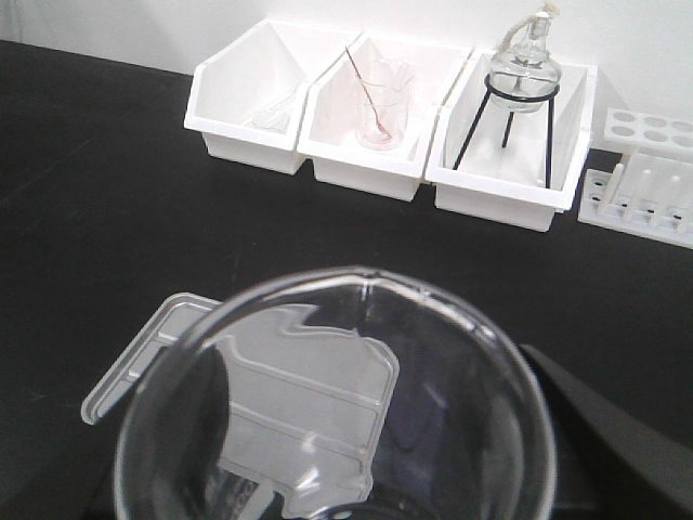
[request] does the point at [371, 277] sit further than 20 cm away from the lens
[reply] No.
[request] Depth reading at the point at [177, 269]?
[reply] 56.5 cm.
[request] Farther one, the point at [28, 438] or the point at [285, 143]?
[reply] The point at [285, 143].
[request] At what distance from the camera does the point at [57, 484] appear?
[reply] 7.5 cm.
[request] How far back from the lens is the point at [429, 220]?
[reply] 62.4 cm.
